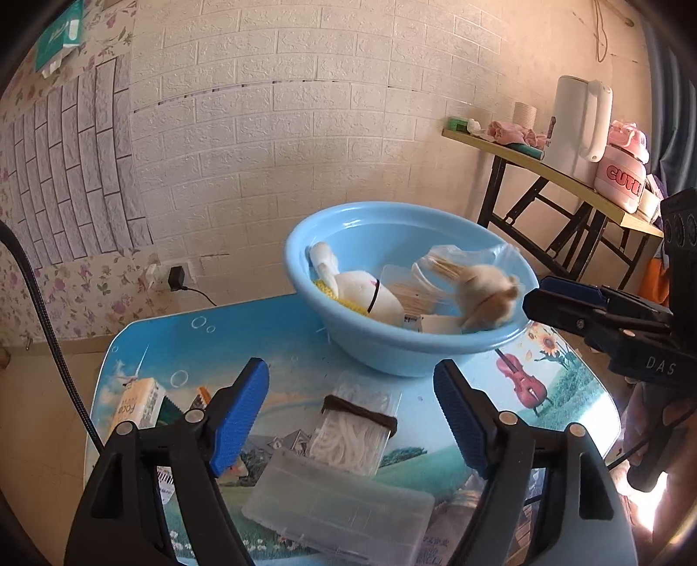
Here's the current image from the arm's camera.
Input: what depth is the surface at (496, 323) at
Options: 25.5 inches | 12.9 inches | 3.3 inches | 6.5 inches
Output: 6.5 inches
Input: Looking at this photo, what's the depth of the frosted case located at (340, 505)?
Options: 4.8 inches | 10.3 inches | 7.1 inches
Output: 4.8 inches
Input: What's the distance from my viewpoint to the folding table located at (566, 173)?
Options: 18.7 inches | 13.3 inches | 26.3 inches | 37.1 inches
Output: 13.3 inches
Input: When you look at this photo, can you tell me which of the two, the small carton located at (134, 405) or the surface at (368, 176), is positioned farther away from the camera that took it?
Options: the surface at (368, 176) | the small carton located at (134, 405)
Output: the surface at (368, 176)
Input: What's the distance from my viewpoint to the white plush located at (370, 296)?
Options: 5.7 inches | 13.0 inches | 8.6 inches | 19.7 inches
Output: 8.6 inches
Input: Find how much deeper the surface at (431, 138) is than the surface at (329, 475) in this image.
Options: 21.1 inches | 11.2 inches
Output: 21.1 inches
Input: The white plush located at (370, 296) is how far from the folding table located at (566, 173)?
Options: 10.3 inches | 18.0 inches
Output: 18.0 inches
